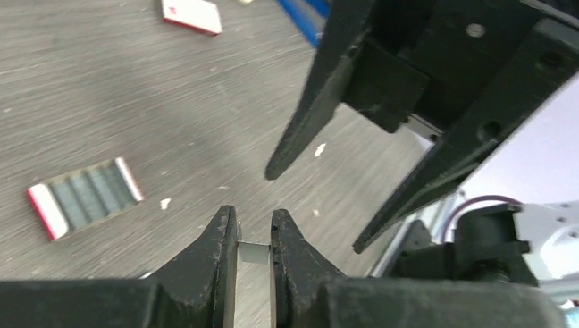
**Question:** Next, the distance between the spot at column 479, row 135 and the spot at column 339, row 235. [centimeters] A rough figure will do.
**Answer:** Roughly 30 centimeters.

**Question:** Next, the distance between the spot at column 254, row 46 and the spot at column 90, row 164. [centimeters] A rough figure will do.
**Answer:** Roughly 27 centimeters.

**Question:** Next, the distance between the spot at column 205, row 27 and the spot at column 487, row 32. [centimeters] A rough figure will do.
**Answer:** Roughly 32 centimeters.

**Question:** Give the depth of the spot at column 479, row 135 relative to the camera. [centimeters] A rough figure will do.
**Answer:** Roughly 17 centimeters.

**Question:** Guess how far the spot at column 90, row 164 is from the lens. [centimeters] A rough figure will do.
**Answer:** Roughly 28 centimeters.

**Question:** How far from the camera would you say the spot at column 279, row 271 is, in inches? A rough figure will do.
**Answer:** Roughly 3 inches.

